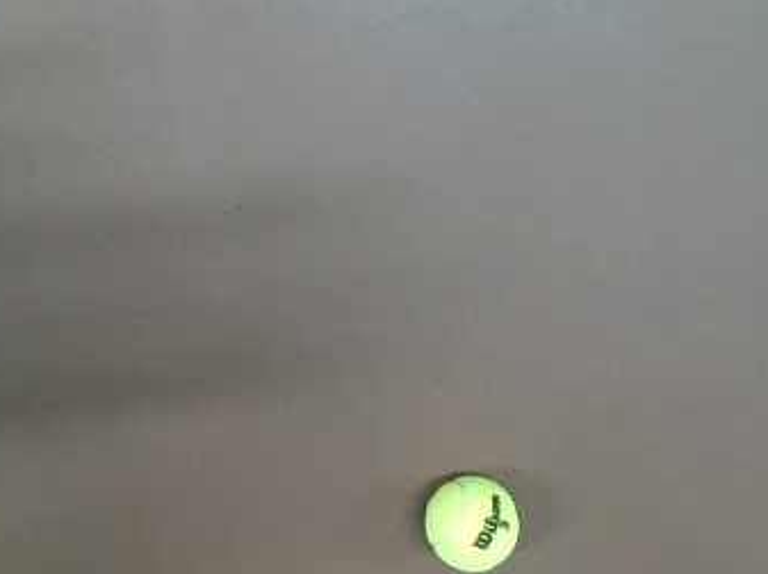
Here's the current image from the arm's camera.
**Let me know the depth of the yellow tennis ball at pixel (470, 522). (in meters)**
0.634m

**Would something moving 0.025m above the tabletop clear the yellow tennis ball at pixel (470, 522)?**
no

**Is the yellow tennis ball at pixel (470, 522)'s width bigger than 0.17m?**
no

